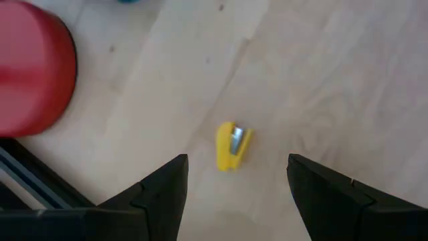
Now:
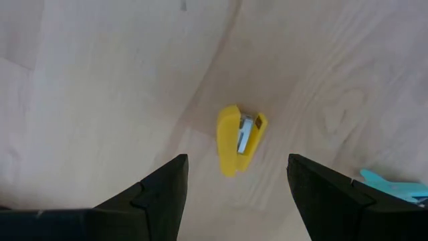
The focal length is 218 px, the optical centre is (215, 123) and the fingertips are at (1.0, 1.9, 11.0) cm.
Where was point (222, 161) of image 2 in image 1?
[218, 160]
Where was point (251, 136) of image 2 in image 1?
[241, 141]
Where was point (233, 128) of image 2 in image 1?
[226, 133]
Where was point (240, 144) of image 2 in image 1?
[232, 146]
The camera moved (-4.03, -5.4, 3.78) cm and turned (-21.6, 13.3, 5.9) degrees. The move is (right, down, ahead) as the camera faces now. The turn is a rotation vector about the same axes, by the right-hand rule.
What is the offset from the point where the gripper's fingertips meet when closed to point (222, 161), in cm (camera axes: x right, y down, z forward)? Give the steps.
Match in image 1: (218, 160)
Lens distortion: small
With the camera's turn undone = (218, 160) rotated by (21.6, -13.3, -5.9) degrees = (165, 79)
Parallax in y = 79 - 161 = -82 px
Pixels from centre = 79 - 123 = -44 px
Depth = (focal length * move down - pixels from centre * move ahead) / parallax = (218 * (-5.4) - (-44) * 3.78) / (-82) = (-1177.2 - (-166.32)) / (-82) = -1010.88 / (-82) = 12.3 cm
Right of the camera = (x - centre x) * depth / focal length = (222 - 215) * 12.3 / 218 = 0.4 cm
Down from the camera = (y - centre y) * depth / focal length = (161 - 123) * 12.3 / 218 = 2.1 cm
Offset = (right, down, depth) - fingertips = (0.4, 2.1, 12.3) - (1.0, 1.9, 11.0) = (-0.6, 0.2, 1.3) cm
Would the fingertips close on that exact spot? maybe
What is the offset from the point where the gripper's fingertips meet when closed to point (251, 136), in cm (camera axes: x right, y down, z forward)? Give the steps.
Match in image 1: (241, 141)
Lens distortion: small
With the camera's turn undone = (241, 141) rotated by (21.6, -13.3, -5.9) degrees = (187, 56)
Parallax in y = 56 - 136 = -80 px
Pixels from centre = 56 - 123 = -67 px
Depth = (focal length * move down - pixels from centre * move ahead) / parallax = (218 * (-5.4) - (-67) * 3.78) / (-80) = (-1177.2 - (-253.26)) / (-80) = -923.94 / (-80) = 11.5 cm
Right of the camera = (x - centre x) * depth / focal length = (251 - 215) * 11.5 / 218 = 1.9 cm
Down from the camera = (y - centre y) * depth / focal length = (136 - 123) * 11.5 / 218 = 0.7 cm
Offset = (right, down, depth) - fingertips = (1.9, 0.7, 11.5) - (1.0, 1.9, 11.0) = (0.9, -1.2, 0.5) cm
Would the fingertips close on that exact spot? maybe
